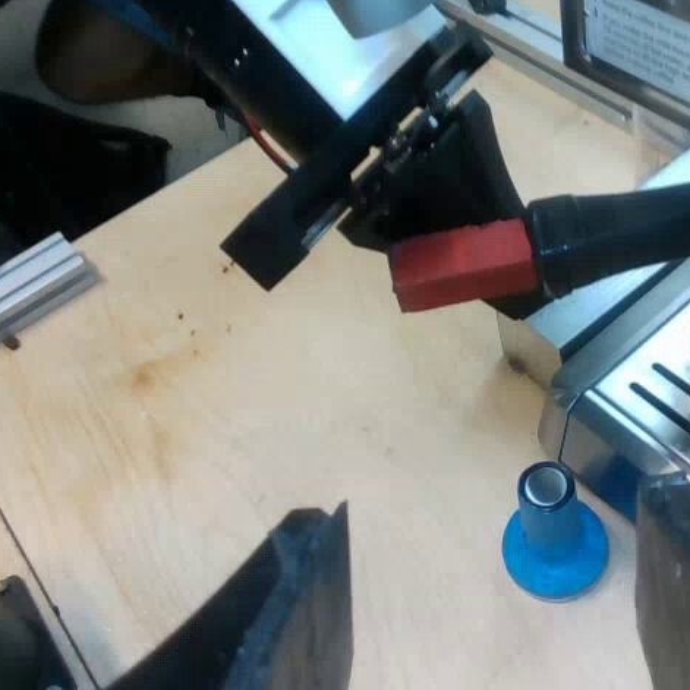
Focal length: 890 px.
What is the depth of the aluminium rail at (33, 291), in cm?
60.2
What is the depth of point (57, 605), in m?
0.45
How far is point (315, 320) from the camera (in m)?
0.55
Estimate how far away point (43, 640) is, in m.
0.43
